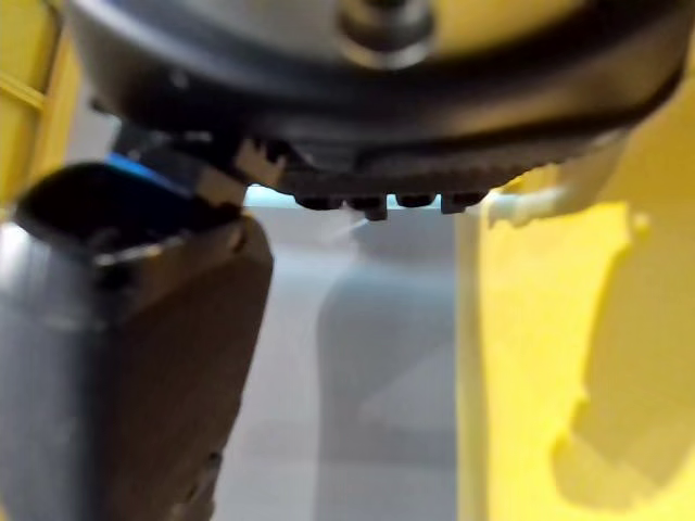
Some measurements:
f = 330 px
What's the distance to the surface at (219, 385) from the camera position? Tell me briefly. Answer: That's 6.4 centimeters.
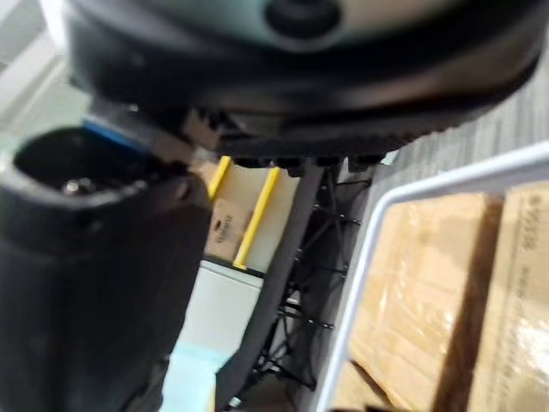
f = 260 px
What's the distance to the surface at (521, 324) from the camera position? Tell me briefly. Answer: That's 16.4 centimeters.
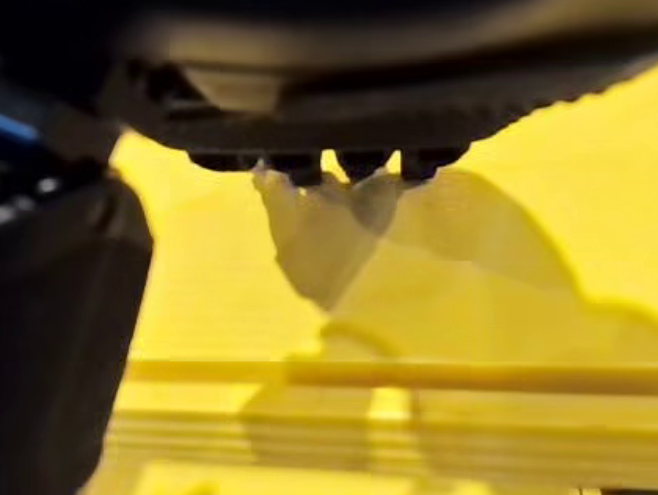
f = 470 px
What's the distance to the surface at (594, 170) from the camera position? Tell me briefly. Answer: That's 15.9 centimeters.
